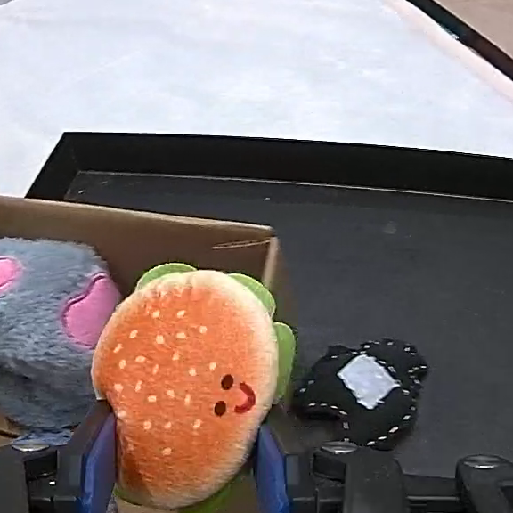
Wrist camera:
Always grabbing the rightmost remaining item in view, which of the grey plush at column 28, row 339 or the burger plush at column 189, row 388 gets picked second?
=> the grey plush
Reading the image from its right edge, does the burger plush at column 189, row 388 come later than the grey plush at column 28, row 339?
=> no
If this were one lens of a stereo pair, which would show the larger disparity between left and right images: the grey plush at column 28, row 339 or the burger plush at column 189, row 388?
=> the burger plush
